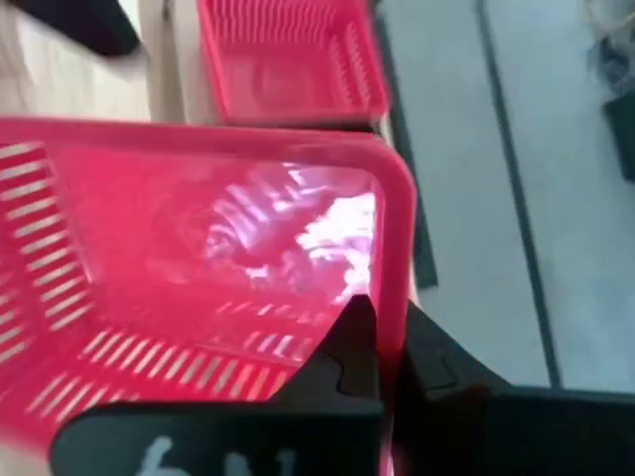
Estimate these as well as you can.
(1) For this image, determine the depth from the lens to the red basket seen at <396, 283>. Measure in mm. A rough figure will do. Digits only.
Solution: 77
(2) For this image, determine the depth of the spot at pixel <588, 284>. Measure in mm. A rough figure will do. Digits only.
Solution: 2028
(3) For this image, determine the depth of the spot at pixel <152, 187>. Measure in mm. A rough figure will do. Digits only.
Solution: 164
